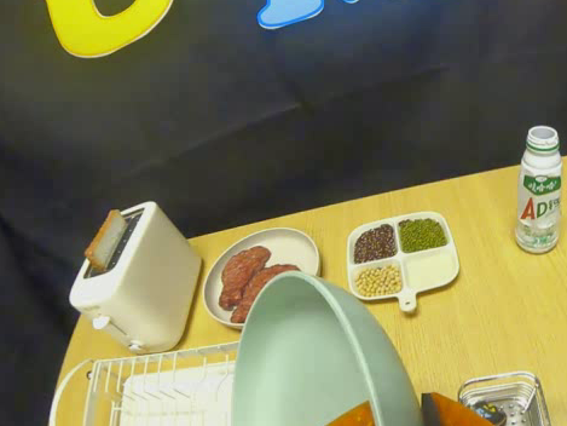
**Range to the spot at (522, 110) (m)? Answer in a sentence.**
The spot at (522, 110) lies at roughly 0.653 meters from the camera.

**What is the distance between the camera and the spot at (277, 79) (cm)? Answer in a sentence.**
From where the picture was taken, the spot at (277, 79) is about 67.0 centimeters away.

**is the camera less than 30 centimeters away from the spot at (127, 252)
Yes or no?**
No.

